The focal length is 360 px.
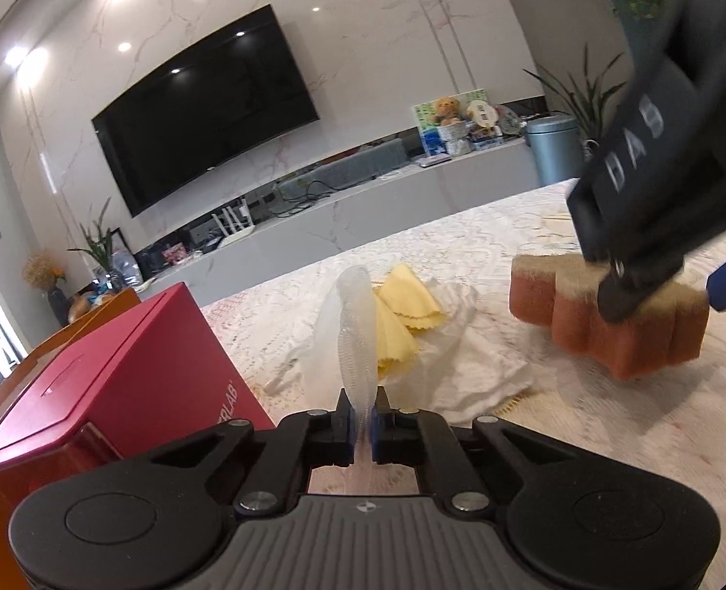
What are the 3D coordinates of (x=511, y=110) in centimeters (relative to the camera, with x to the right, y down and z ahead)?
(75.1, -94.9, 156.9)

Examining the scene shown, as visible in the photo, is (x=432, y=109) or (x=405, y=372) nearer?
(x=405, y=372)

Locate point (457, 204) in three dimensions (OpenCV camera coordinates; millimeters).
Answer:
(429, -414, 1576)

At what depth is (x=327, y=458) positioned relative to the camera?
9.4 cm

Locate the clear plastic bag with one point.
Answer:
(357, 321)

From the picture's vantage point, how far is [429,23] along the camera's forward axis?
55.18 inches

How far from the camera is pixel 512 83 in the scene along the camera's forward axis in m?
1.527

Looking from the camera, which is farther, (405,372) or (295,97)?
(295,97)

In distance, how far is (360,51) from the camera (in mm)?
1477

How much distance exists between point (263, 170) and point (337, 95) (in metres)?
0.537

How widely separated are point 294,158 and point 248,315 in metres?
1.481

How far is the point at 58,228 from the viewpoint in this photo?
178.8cm

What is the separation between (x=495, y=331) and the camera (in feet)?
0.751

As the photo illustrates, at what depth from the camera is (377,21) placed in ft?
4.601

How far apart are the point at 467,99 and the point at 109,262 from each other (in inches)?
85.38

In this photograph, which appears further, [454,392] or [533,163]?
[533,163]

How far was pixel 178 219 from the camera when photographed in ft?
6.008

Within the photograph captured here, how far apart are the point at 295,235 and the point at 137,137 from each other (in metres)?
1.064
